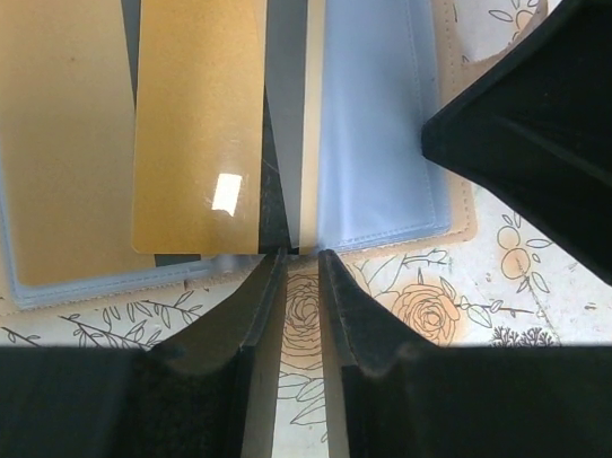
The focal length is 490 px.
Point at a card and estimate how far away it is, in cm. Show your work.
Pixel: (233, 15)
Edge pixels: (136, 101), (319, 109)
Span in pixels = sqrt((319 - 136)^2 + (109 - 101)^2) = 183 px
True span: about 5.3 cm
Distance = focal length * true span / span in pixels = 490 * 5.3 / 183 = 14.2 cm
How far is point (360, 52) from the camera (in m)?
0.155
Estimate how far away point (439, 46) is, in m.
0.164
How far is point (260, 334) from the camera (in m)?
0.083
